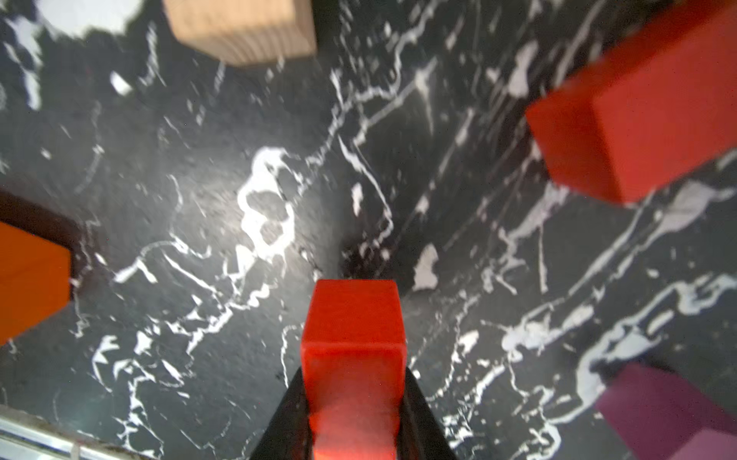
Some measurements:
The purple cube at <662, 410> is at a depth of 107mm.
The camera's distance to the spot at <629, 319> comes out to 115mm.
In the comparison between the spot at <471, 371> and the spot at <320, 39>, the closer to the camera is the spot at <320, 39>.
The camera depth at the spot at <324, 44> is 84mm.
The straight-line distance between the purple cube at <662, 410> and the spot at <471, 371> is 74mm.
